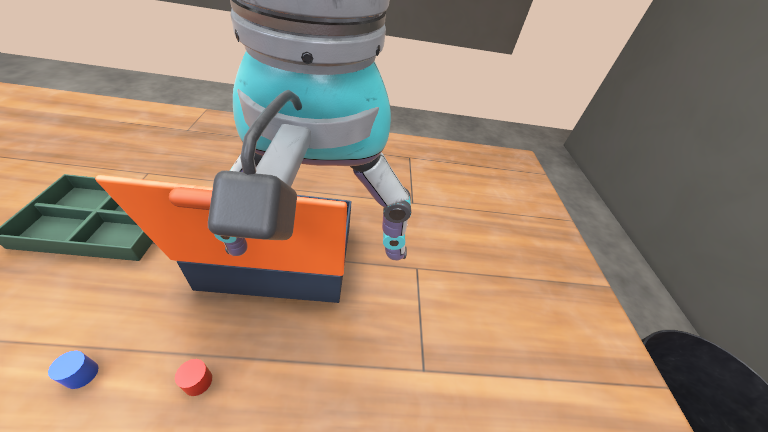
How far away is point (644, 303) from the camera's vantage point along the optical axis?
1551 millimetres

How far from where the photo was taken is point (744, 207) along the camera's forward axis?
1.341 meters

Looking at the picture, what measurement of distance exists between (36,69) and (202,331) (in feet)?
11.165

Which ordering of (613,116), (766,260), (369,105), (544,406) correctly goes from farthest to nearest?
(613,116)
(766,260)
(544,406)
(369,105)

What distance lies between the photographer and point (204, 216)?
0.858 ft

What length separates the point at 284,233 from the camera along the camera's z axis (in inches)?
3.74

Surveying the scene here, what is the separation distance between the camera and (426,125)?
2.555 meters

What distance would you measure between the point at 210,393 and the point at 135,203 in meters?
0.197

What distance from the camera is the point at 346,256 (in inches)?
17.69

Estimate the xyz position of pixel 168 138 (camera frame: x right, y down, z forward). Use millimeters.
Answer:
(-407, -146, 589)

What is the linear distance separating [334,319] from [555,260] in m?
0.358

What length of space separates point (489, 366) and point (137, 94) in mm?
2955

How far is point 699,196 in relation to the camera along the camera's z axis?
1.524 metres

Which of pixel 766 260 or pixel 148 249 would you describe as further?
pixel 766 260

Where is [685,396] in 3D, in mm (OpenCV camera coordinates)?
(1080, 647, 1117)

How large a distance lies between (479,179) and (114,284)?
1.953 feet

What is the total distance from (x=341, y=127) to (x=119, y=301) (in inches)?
15.58

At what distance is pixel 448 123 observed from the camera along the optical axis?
8.630 feet

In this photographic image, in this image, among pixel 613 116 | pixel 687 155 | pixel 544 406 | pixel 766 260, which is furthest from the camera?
pixel 613 116

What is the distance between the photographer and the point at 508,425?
12.75 inches

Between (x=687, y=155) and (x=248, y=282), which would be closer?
(x=248, y=282)

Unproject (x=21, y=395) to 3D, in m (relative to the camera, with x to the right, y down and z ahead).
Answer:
(-0.336, 0.166, 0.289)

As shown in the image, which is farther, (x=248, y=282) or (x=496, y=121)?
(x=496, y=121)
